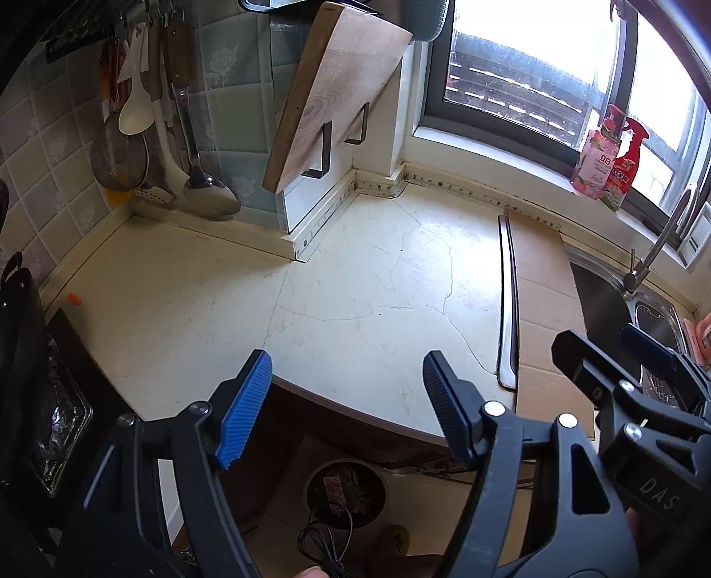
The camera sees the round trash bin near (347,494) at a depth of 0.700 m.
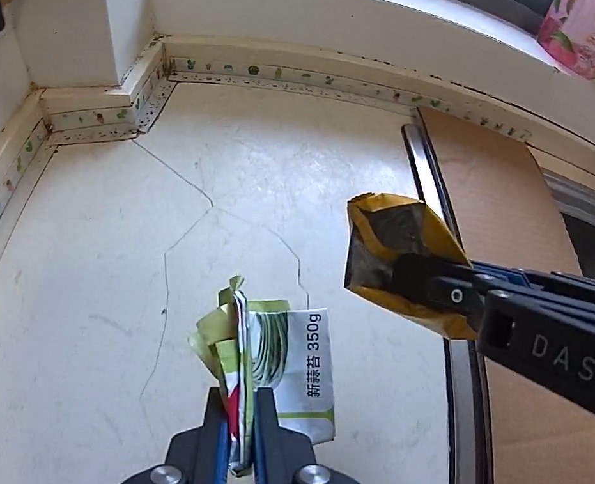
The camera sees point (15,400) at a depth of 0.168 m.
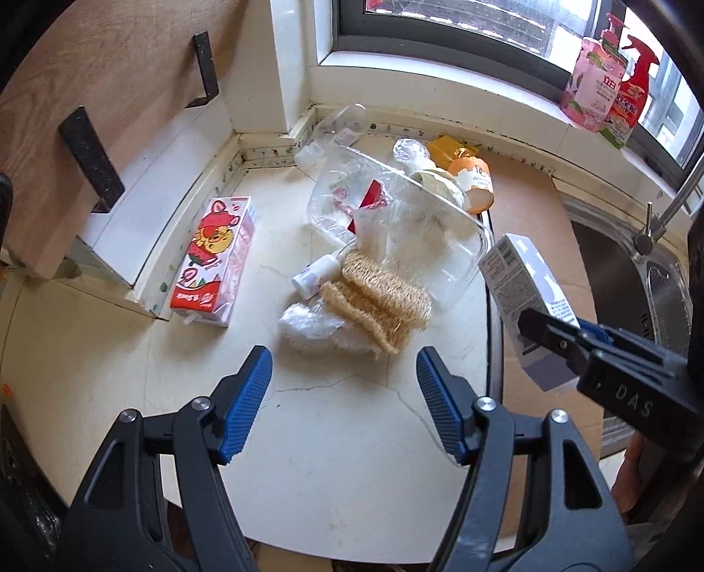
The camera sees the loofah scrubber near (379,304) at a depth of 0.221 m.
